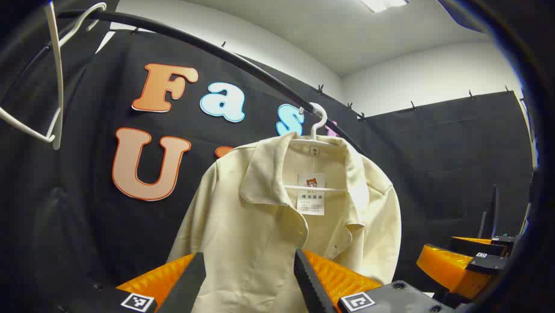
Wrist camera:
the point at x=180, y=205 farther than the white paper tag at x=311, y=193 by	0.312 m.
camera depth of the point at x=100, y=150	0.528 m.
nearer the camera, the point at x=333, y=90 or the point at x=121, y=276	The point at x=121, y=276.
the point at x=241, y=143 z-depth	0.862 m.
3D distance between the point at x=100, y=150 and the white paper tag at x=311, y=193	0.796 m.
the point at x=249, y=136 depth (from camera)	0.898 m.
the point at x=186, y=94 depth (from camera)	0.776 m.
